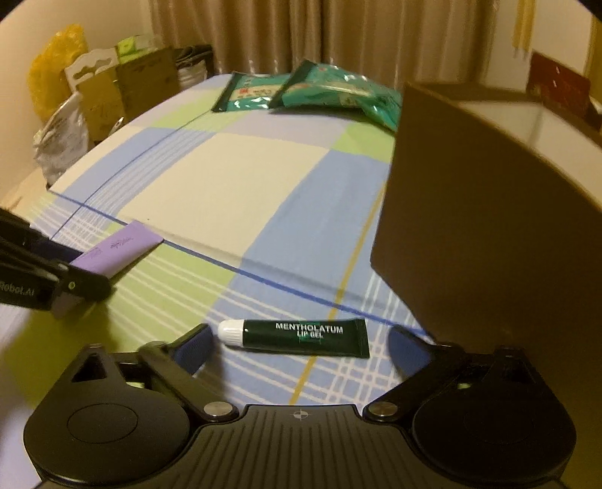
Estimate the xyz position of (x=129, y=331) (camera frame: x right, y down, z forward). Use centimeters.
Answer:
(-10.3, 4.4, 15.4)

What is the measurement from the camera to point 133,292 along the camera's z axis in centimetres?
17.3

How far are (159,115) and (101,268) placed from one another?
0.335m

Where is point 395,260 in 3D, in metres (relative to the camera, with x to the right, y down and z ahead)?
(0.058, -0.001, 0.150)

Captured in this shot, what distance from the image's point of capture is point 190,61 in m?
0.927

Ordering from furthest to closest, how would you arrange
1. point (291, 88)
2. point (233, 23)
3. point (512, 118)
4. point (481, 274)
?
1. point (233, 23)
2. point (291, 88)
3. point (512, 118)
4. point (481, 274)

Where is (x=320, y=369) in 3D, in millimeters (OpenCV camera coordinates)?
(15, 56, 138)

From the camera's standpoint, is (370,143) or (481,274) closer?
(481,274)

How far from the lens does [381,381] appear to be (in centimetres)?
13.1

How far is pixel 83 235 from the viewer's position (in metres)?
0.214

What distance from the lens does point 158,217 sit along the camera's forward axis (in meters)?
0.220

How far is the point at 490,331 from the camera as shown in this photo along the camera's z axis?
106 millimetres

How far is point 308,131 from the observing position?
0.298m

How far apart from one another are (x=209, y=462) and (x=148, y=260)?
17.9cm

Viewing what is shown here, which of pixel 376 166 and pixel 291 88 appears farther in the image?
pixel 291 88

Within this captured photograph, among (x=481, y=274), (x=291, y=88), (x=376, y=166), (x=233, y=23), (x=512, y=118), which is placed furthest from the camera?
(x=233, y=23)

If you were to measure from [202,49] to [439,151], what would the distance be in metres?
1.376

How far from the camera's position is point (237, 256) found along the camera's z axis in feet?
0.618

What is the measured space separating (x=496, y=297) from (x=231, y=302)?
143mm

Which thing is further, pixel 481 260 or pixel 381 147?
pixel 381 147

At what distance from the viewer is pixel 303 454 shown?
0.044m

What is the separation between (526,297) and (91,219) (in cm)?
33.3

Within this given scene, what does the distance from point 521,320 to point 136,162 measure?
37.5cm
